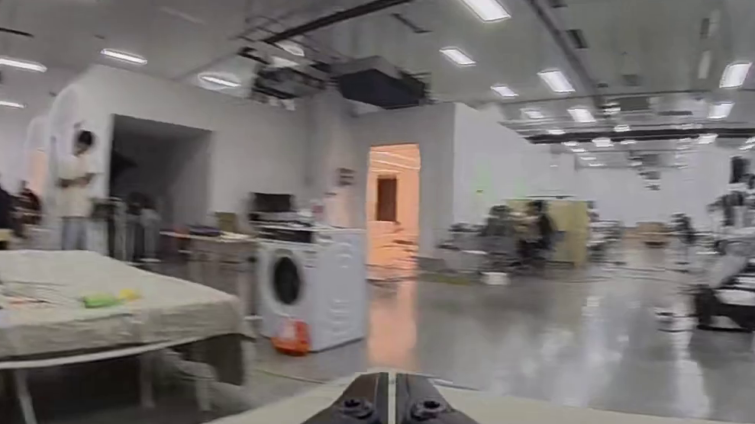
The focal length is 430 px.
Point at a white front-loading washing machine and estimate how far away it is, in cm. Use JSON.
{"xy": [312, 281], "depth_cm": 280.5}
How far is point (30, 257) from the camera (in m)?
2.08
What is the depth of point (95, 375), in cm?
190.8
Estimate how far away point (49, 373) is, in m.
1.78
